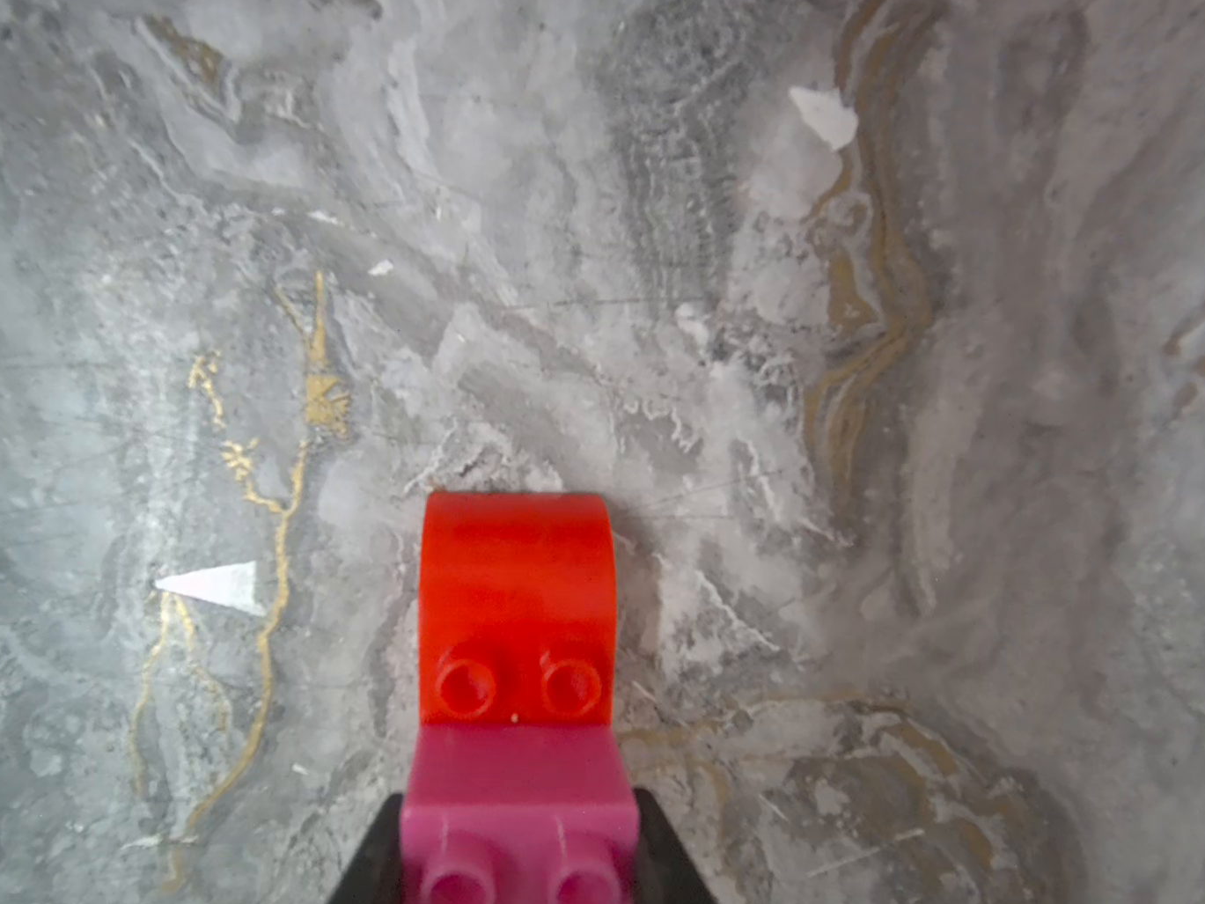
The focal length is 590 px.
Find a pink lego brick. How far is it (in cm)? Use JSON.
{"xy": [514, 848], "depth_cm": 7.5}
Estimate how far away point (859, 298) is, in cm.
10.6
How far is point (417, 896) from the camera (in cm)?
7.7
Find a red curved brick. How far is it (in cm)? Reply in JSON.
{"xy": [514, 601], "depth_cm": 9.0}
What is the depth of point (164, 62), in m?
0.094
